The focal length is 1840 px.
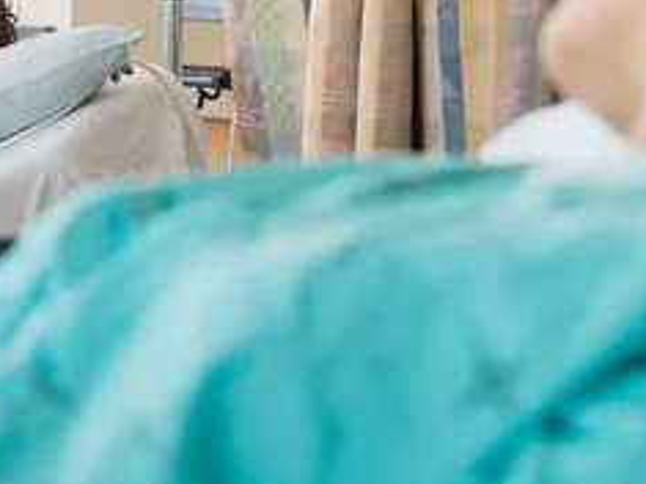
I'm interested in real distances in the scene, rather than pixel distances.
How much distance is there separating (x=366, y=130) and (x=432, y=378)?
5.80ft

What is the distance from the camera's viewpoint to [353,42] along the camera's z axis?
2562mm

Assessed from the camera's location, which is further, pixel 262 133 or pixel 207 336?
pixel 262 133

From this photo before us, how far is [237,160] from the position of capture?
303cm

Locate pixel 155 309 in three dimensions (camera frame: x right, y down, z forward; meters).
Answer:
(-0.08, 0.03, 0.84)

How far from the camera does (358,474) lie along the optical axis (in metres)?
0.74

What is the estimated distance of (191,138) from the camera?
2637 mm

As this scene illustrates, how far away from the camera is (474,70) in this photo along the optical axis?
2.45 m

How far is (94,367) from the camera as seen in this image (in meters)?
0.85

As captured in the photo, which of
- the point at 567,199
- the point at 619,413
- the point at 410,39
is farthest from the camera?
the point at 410,39

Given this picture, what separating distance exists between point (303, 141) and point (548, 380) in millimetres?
1938

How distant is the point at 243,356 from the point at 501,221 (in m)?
0.16

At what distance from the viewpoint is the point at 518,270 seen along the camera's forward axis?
77 centimetres

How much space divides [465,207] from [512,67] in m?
1.47

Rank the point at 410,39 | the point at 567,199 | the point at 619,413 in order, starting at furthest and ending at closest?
the point at 410,39 > the point at 567,199 > the point at 619,413

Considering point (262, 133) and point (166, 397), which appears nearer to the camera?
point (166, 397)

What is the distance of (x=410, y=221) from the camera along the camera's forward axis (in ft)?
2.80

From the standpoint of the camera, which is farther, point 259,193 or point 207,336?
point 259,193

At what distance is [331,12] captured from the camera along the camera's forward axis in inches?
101

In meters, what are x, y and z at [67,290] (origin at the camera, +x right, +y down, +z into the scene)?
(-0.13, 0.02, 0.91)

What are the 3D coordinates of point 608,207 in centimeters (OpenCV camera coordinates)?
(13, -2, 85)

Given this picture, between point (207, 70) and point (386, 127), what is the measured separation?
0.87 metres

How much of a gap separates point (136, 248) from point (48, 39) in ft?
5.49
